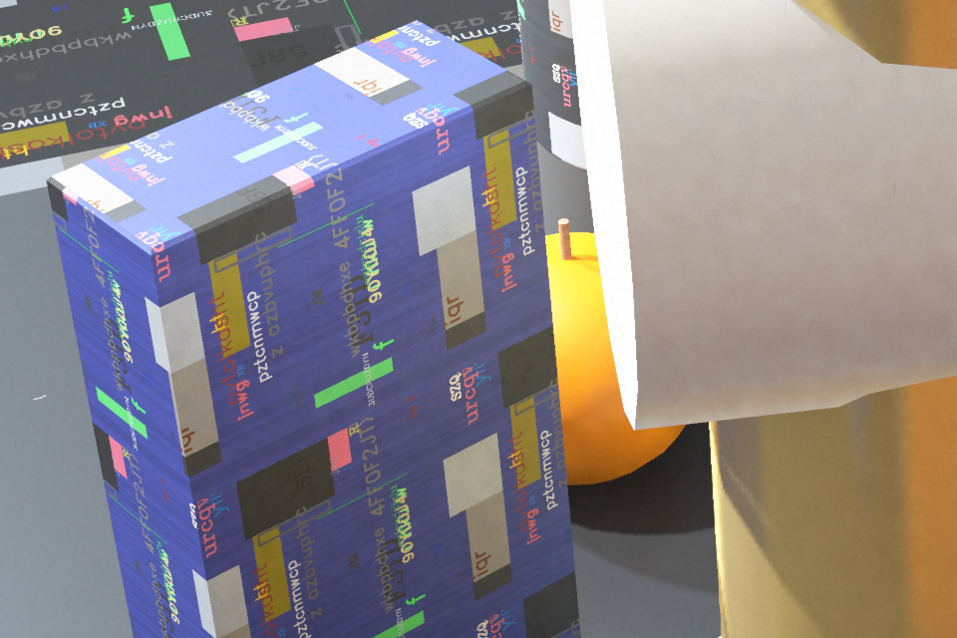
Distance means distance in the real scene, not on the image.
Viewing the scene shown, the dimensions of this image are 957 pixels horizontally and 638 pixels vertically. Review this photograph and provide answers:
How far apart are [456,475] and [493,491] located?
0.012 m

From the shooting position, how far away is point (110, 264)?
1.846 ft

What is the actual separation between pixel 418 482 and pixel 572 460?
129mm

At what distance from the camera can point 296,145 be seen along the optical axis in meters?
0.573

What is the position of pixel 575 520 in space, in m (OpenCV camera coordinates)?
(0.023, 0.049, 0.748)

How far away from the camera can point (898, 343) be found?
0.492 metres

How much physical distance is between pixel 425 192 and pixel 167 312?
57mm

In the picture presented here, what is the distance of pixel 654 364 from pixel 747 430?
0.051 meters

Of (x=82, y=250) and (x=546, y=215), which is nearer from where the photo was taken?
(x=82, y=250)

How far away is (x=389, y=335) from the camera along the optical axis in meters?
0.589

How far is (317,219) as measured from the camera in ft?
1.859

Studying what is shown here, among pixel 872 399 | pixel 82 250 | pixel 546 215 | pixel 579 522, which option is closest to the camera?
pixel 872 399

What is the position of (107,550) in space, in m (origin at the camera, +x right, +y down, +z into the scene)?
(-0.090, 0.056, 0.754)

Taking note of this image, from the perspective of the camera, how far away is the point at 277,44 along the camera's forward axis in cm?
280.9

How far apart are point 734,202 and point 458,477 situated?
6.18 inches

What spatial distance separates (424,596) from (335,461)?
45mm

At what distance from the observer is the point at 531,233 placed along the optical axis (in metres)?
0.602

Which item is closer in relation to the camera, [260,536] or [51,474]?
[260,536]

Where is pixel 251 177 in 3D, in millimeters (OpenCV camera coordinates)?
(-41, -26, 564)

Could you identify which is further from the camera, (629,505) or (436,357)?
(629,505)

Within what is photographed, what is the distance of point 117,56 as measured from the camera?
281.7cm

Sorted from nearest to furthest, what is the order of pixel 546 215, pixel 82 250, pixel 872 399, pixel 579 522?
pixel 872 399
pixel 82 250
pixel 579 522
pixel 546 215

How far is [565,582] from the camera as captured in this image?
2.130ft
